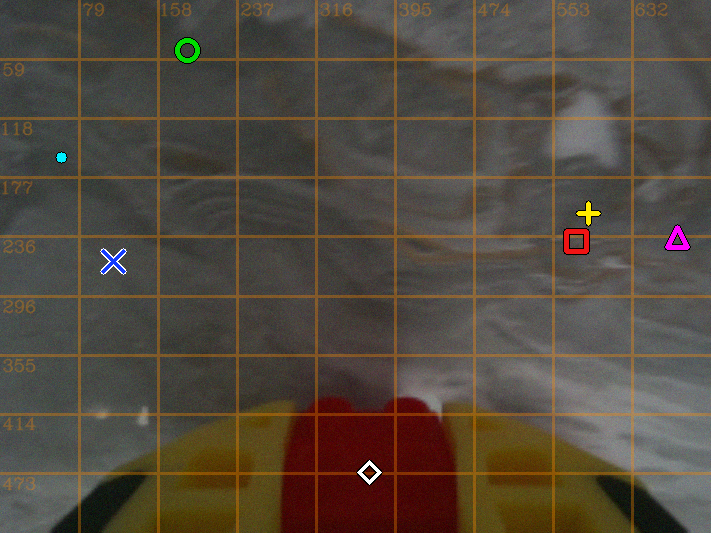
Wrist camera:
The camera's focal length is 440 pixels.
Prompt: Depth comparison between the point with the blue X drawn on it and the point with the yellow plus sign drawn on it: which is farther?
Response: the point with the yellow plus sign drawn on it

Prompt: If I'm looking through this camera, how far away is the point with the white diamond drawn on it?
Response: 75 millimeters

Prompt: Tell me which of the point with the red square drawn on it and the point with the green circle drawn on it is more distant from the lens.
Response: the point with the red square drawn on it

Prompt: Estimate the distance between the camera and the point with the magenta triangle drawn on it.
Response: 123 millimeters

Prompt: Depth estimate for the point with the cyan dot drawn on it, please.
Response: 82 millimeters

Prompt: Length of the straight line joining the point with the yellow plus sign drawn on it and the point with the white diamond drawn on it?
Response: 86 millimeters

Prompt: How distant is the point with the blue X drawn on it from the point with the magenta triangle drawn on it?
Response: 145 millimeters

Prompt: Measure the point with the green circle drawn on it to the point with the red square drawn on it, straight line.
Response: 102 millimeters

